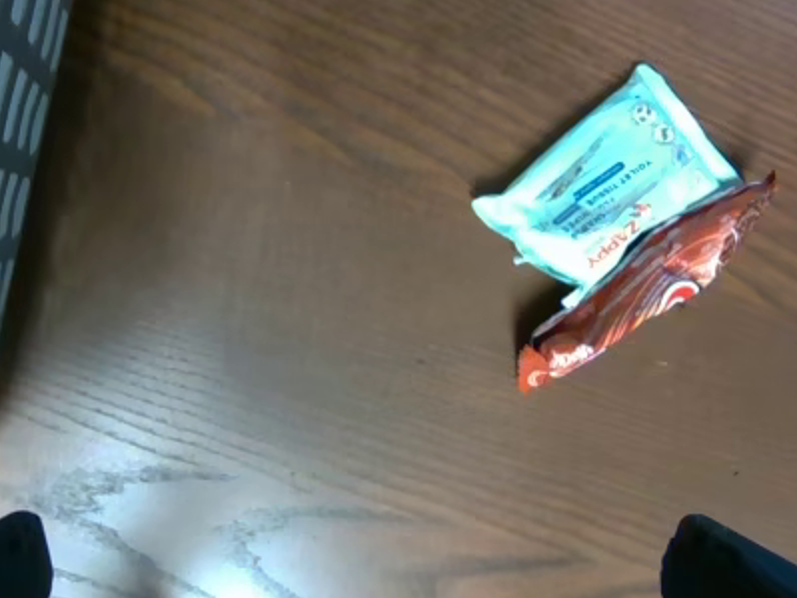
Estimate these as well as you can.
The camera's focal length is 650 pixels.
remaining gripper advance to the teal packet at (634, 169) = 10.6 inches.
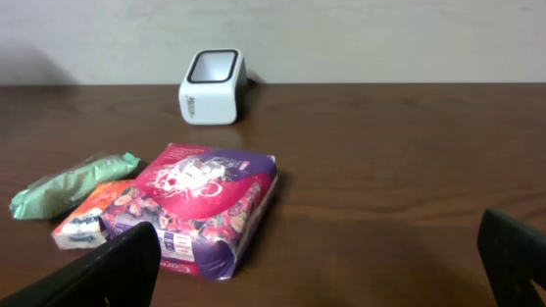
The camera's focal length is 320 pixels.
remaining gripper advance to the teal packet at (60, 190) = 7.8 inches.
